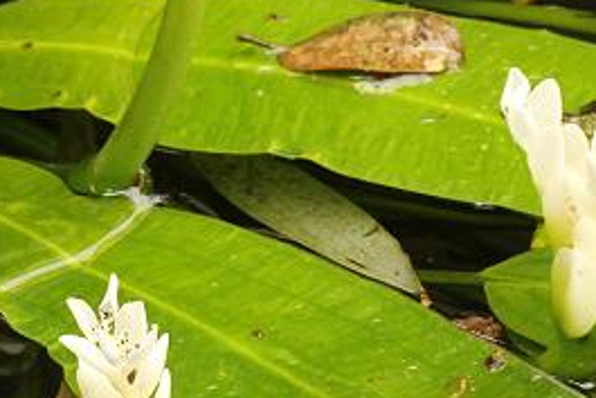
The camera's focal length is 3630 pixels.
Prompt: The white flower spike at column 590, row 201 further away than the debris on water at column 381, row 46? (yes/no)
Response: no

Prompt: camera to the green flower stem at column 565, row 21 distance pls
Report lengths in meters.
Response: ~0.768 m

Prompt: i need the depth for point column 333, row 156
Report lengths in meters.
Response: ~0.716 m

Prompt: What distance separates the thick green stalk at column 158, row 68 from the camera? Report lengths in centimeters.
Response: ~68.2 cm

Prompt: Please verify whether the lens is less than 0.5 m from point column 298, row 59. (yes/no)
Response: no

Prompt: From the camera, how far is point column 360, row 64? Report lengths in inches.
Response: ~28.9 in

